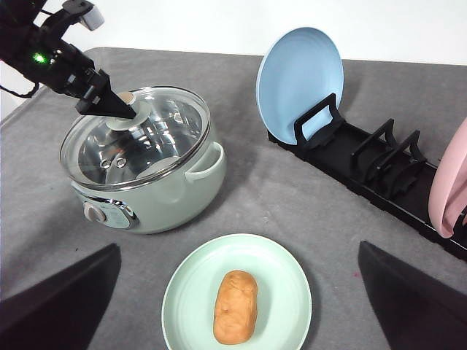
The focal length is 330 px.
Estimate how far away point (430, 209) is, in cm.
40.6
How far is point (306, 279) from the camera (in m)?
0.467
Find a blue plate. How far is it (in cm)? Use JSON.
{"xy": [300, 69], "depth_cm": 59.6}
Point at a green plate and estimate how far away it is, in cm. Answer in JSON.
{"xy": [284, 295], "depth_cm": 45.0}
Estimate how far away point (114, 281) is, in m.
0.106
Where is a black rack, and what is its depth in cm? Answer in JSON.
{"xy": [370, 157], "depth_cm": 57.0}
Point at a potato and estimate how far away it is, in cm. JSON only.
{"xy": [236, 311], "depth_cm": 40.0}
